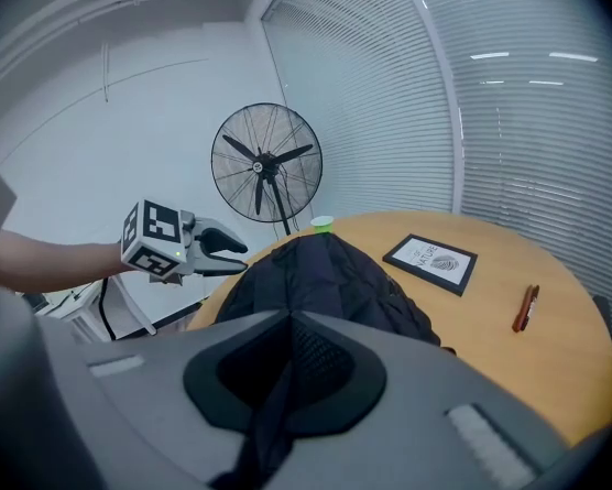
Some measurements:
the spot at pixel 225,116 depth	100.8 centimetres
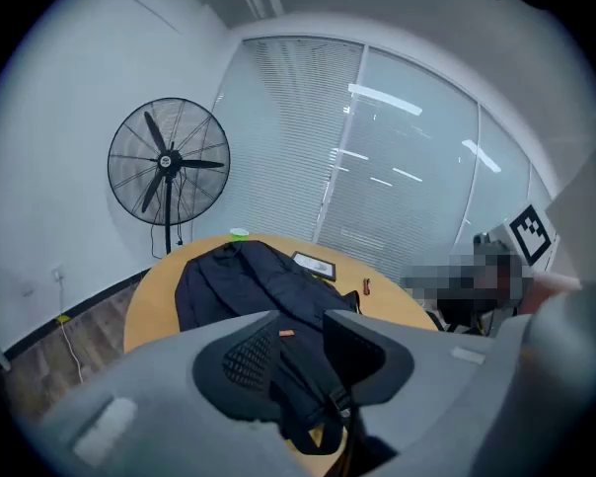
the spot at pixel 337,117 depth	80.0 centimetres
